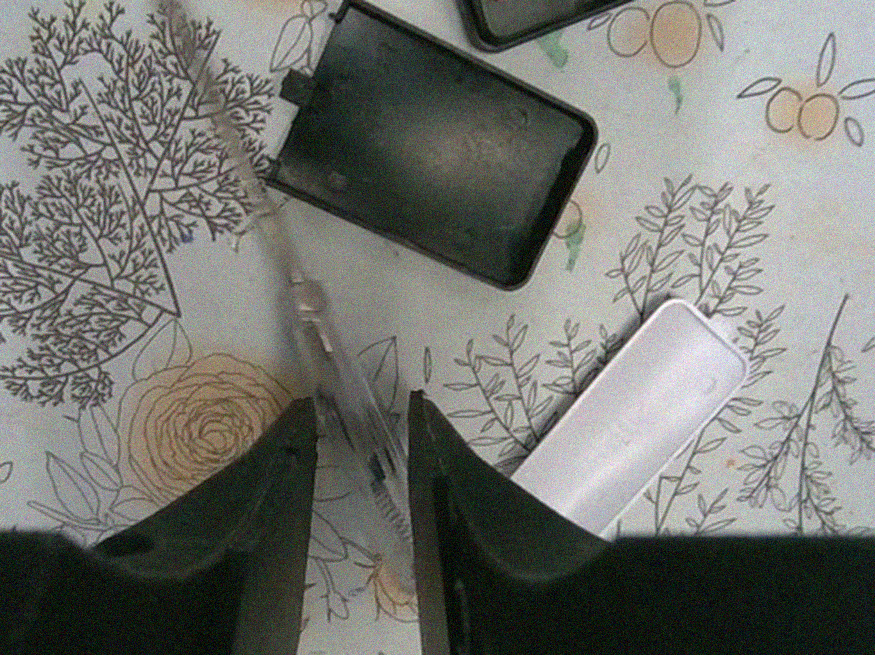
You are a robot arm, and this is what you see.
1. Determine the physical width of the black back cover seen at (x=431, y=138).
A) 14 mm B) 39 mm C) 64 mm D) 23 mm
B
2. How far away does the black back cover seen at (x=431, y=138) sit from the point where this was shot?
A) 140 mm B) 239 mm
A
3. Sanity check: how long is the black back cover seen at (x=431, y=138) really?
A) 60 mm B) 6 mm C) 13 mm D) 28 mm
A
